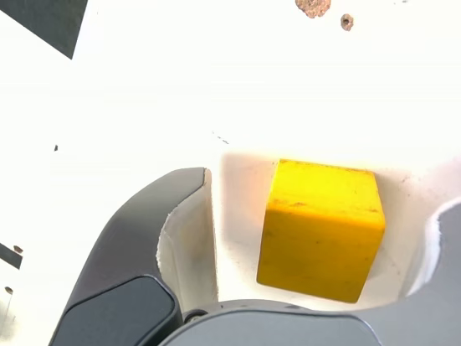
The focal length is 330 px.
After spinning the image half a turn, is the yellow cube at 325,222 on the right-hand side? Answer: no
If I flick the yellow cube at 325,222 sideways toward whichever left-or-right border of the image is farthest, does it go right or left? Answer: left
